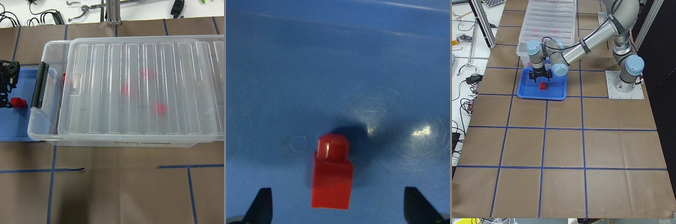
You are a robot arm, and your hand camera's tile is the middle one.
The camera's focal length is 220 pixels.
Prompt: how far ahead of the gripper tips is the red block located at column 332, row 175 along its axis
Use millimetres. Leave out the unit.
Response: 11

